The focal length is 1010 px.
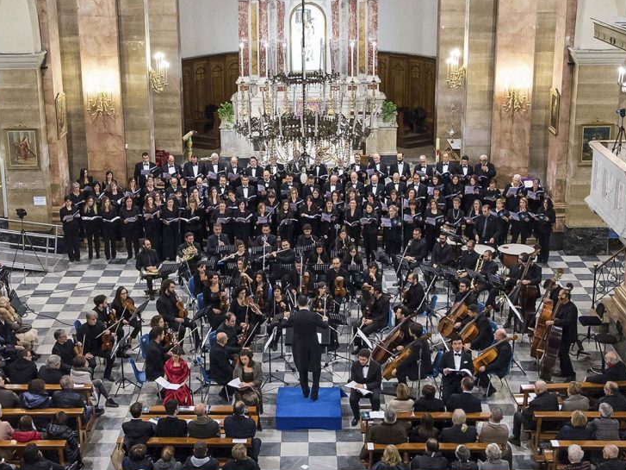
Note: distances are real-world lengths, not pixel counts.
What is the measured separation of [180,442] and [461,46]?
1832cm

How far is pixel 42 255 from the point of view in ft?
73.6

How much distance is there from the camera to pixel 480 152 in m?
25.6

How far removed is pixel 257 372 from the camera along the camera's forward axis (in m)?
14.8

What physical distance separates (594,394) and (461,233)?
8.32 m

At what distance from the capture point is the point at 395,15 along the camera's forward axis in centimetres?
3229

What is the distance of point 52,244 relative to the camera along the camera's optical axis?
23323mm

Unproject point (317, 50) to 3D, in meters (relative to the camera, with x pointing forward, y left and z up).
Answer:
(30.31, -0.13, 5.50)

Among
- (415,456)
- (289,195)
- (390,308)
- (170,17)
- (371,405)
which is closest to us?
(415,456)

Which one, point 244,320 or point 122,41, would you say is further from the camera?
point 122,41

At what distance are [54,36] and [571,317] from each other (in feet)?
44.3

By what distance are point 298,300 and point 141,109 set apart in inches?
450

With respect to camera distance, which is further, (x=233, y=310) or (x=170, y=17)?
(x=170, y=17)

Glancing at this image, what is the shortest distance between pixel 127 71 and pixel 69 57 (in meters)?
1.42

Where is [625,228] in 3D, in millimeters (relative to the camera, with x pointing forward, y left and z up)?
(14450, -4434, 98)

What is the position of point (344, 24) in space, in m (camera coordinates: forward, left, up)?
(29.57, -0.93, 6.12)

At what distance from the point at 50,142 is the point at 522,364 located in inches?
483

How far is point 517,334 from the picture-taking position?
18.3 metres

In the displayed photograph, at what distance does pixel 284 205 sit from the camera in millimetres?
21245

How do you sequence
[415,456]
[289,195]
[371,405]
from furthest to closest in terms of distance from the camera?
1. [289,195]
2. [371,405]
3. [415,456]

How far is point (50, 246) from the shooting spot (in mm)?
23229

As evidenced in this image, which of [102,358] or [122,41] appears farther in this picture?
[122,41]

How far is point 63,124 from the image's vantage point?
24187 millimetres
